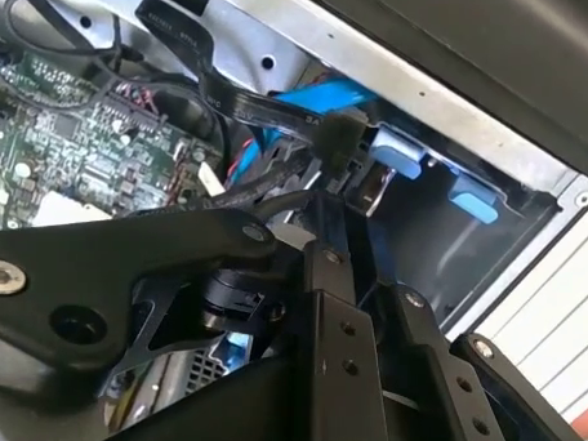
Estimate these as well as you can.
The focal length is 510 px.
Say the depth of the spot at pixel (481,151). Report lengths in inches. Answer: Approx. 5.7in.
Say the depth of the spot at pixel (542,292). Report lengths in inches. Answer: Approx. 14.5in.
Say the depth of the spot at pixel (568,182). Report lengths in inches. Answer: Approx. 5.8in.
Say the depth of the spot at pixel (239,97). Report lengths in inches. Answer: Approx. 4.7in.
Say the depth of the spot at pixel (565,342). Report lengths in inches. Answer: Approx. 15.5in.
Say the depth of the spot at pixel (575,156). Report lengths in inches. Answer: Approx. 5.6in.
